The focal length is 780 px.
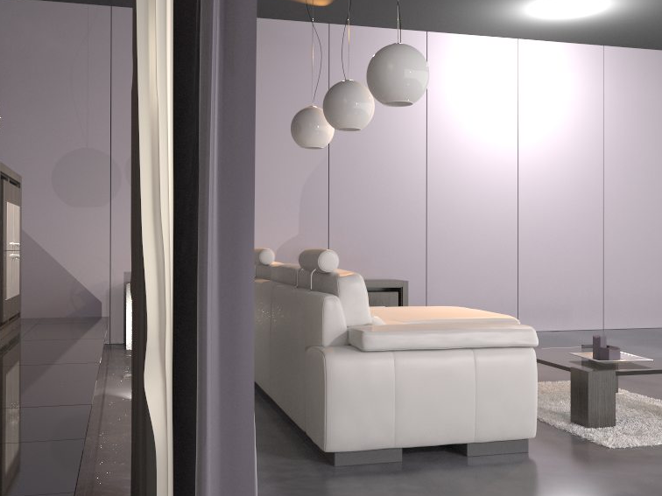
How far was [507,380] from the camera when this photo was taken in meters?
3.21

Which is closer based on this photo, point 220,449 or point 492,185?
point 220,449

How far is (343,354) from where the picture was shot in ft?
10.0

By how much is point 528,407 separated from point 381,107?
15.6 ft

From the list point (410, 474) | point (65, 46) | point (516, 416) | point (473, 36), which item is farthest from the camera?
point (473, 36)

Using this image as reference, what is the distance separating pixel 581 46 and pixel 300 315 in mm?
5959

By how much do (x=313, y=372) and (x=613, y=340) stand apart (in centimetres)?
488

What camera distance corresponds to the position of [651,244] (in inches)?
327

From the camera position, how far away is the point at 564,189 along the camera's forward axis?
8.05 metres

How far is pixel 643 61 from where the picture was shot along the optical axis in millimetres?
8294

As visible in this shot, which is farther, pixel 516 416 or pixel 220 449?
pixel 516 416

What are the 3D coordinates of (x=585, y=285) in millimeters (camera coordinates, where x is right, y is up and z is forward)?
(2662, -394, 8112)

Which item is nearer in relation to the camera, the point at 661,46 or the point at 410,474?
the point at 410,474

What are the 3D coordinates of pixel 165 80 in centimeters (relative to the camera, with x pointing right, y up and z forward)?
(-22, 22, 103)

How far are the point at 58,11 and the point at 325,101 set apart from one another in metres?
3.46

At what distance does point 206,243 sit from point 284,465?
6.27ft

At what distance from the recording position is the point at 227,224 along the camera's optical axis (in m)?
1.40

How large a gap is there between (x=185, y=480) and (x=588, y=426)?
2.46 meters

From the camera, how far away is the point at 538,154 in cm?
797

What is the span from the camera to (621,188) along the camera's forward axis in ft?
27.0

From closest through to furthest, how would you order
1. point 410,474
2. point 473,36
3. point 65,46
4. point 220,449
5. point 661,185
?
1. point 220,449
2. point 410,474
3. point 65,46
4. point 473,36
5. point 661,185

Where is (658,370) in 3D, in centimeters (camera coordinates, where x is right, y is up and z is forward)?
(159, -60, 378)

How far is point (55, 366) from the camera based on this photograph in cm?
367
